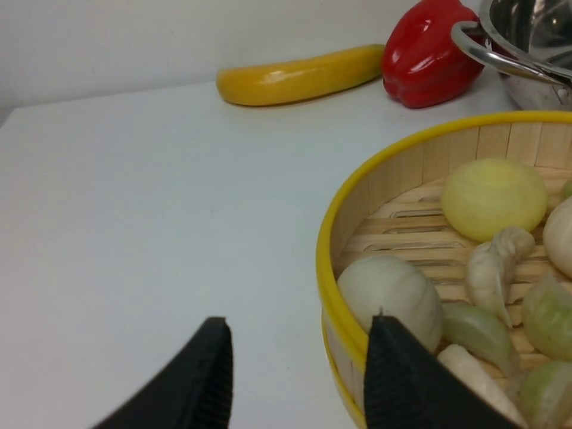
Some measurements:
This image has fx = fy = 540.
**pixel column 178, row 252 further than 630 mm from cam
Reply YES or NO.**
NO

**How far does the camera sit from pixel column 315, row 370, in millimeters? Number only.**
270

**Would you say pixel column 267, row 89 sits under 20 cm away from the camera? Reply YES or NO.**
NO

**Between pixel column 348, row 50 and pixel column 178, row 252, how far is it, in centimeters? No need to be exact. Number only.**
26

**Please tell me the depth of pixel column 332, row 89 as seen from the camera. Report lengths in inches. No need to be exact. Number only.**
19

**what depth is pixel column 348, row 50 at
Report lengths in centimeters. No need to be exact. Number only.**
49

